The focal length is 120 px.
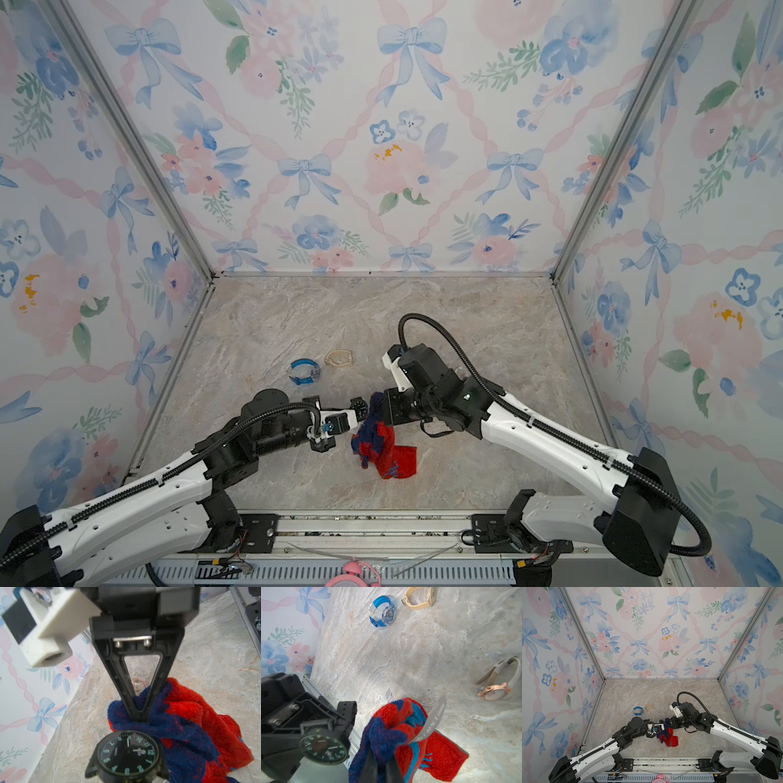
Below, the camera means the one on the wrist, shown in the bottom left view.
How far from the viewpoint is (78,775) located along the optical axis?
0.337m

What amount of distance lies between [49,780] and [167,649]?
1.706 feet

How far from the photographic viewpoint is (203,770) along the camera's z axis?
112 mm

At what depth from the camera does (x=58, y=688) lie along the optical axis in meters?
0.615

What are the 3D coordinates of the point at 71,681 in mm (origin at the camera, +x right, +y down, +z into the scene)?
(-310, -18, 673)

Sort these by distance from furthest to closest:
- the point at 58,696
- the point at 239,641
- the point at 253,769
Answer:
the point at 58,696 > the point at 239,641 > the point at 253,769

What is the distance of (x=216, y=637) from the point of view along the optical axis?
348 millimetres

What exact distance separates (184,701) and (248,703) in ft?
0.669

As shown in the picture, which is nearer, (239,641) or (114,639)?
(114,639)

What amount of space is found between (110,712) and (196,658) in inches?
12.65

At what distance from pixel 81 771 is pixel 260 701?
44.0cm

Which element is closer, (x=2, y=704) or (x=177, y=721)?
(x=177, y=721)

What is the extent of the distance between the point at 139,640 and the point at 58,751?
523 mm

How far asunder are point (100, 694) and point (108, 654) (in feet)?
1.432

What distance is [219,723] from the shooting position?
5.19 inches

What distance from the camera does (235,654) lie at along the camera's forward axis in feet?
0.936

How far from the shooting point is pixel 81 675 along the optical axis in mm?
725

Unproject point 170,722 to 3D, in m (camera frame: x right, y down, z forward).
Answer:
(0.032, 0.028, 0.096)

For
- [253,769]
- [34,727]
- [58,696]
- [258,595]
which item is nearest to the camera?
[253,769]

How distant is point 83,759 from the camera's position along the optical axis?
360mm

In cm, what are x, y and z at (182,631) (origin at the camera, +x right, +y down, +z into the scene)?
(3.4, -3.2, 8.0)

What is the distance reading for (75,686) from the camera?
68.2cm
